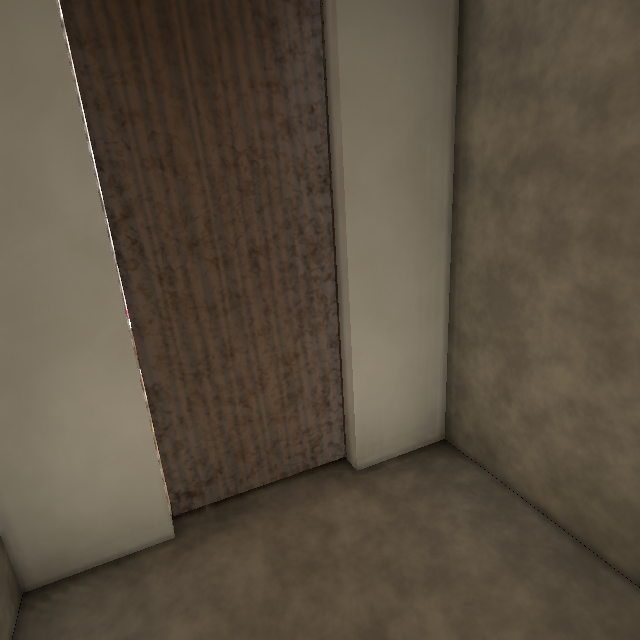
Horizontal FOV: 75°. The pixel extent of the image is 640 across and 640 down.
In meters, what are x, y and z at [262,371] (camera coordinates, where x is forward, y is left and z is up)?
(1.700, 0.233, -0.209)

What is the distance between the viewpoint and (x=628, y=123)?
1096 millimetres

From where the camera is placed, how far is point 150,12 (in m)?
1.238

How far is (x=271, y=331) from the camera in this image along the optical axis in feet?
5.480

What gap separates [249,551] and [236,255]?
1083 mm

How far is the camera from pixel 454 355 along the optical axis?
1909mm

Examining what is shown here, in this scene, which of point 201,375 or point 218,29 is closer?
point 218,29

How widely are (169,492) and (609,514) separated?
1.570 metres

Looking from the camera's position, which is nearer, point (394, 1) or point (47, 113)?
point (47, 113)

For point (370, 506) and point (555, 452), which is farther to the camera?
point (370, 506)

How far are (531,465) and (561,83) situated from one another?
4.324ft

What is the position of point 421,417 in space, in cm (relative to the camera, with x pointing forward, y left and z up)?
(199.3, -48.3, -46.4)

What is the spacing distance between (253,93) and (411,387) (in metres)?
1.347

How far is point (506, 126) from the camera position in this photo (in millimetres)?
1434

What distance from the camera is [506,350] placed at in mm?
1621

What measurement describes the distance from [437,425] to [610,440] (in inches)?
32.68

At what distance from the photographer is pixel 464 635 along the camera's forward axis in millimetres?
1207

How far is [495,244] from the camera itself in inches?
61.93

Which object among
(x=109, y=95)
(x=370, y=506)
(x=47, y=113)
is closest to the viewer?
(x=47, y=113)

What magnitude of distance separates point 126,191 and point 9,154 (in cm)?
30.7

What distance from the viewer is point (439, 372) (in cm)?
196.4

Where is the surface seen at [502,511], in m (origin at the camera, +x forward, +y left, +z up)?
(1.633, -0.711, -0.746)

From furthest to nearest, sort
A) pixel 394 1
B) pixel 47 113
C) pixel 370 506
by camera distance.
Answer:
pixel 370 506 → pixel 394 1 → pixel 47 113
